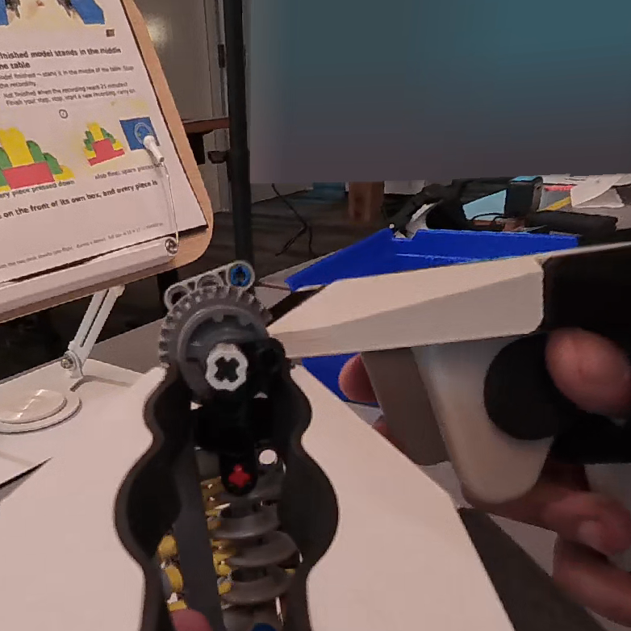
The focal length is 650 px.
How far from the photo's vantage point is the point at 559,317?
5.90 inches

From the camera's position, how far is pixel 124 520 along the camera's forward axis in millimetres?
87

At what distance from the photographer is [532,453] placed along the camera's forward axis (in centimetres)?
16.6

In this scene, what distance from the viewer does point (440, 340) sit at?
0.15 metres

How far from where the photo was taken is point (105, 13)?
54.8 centimetres

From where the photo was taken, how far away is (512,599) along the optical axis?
0.08 metres

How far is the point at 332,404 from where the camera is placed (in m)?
0.12

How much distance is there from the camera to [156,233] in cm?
52.6
